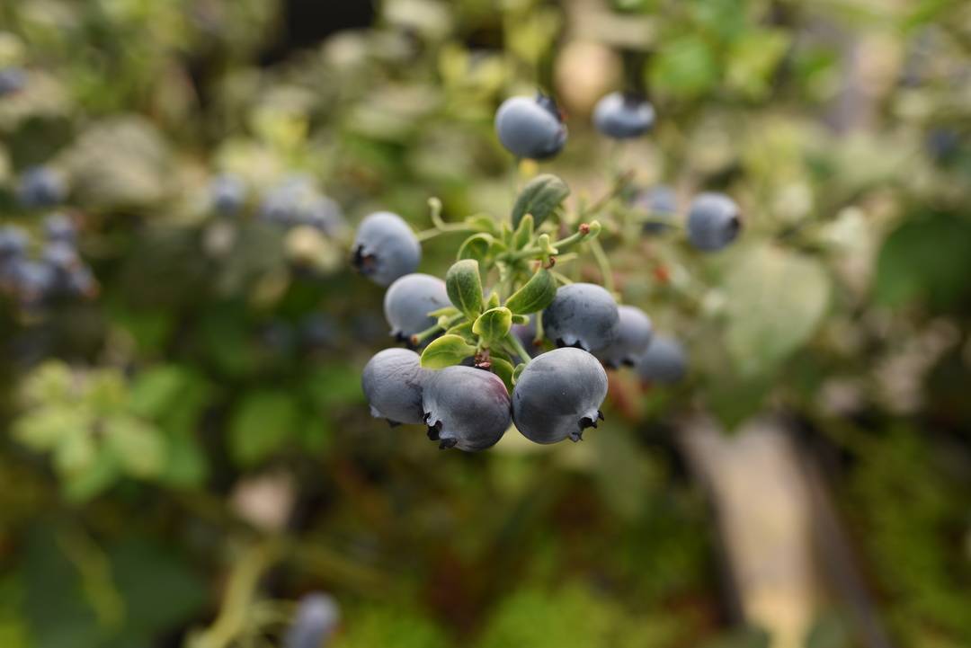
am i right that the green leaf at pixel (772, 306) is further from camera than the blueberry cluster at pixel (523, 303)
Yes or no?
Yes
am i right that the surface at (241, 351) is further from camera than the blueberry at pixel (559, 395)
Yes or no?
Yes
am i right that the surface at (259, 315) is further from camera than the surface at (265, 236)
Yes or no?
Yes
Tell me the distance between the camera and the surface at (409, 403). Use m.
0.160 m
